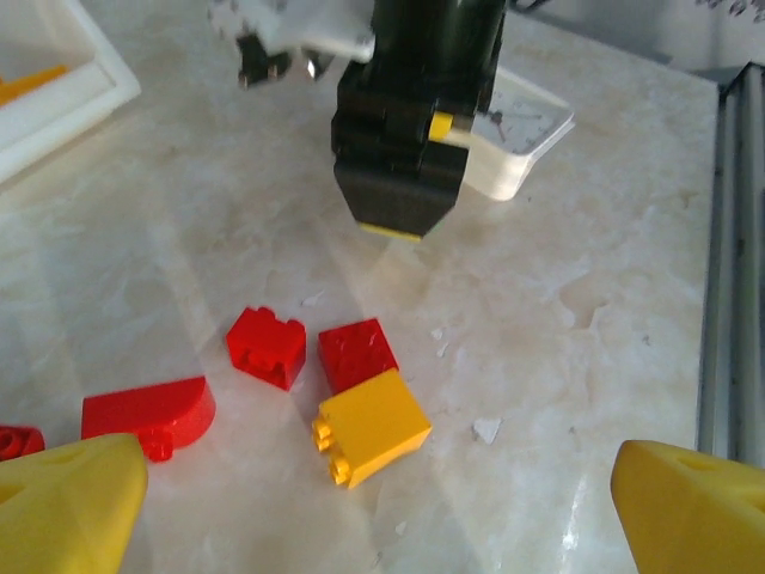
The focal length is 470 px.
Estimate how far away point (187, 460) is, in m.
0.208
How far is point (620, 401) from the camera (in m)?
0.250
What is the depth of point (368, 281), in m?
0.277
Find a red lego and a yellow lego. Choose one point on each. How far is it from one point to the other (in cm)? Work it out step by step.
Red lego: pixel (267, 347), depth ≈ 21.1 cm
Yellow lego: pixel (373, 423), depth ≈ 19.6 cm
Difference across the image ≈ 5.6 cm
Depth difference = 21.1 − 19.6 = 1.5 cm
Total distance = √(difference across the image² + depth difference²) = √(5.6² + 1.5²) = 5.8 cm
